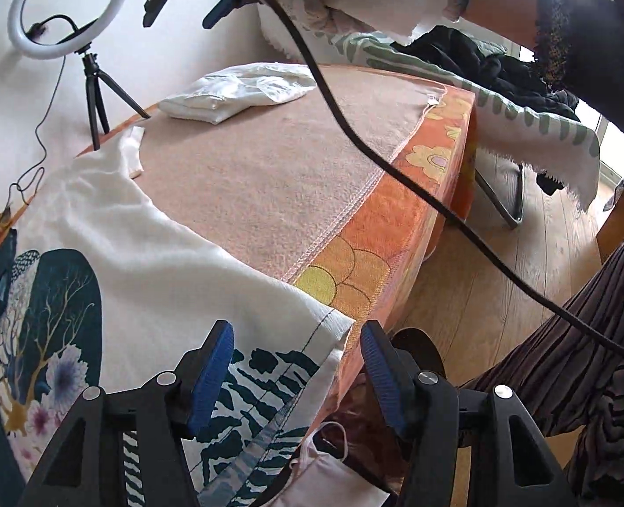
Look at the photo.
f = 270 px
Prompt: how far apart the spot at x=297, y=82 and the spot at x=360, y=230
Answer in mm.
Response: approx. 304 millimetres

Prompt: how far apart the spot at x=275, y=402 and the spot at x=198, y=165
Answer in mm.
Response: approx. 231 millimetres

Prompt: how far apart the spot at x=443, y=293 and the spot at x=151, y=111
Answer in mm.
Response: approx. 738 millimetres

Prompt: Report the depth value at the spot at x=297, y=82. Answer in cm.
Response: approx. 35.1 centimetres

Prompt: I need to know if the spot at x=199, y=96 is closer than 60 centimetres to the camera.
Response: yes

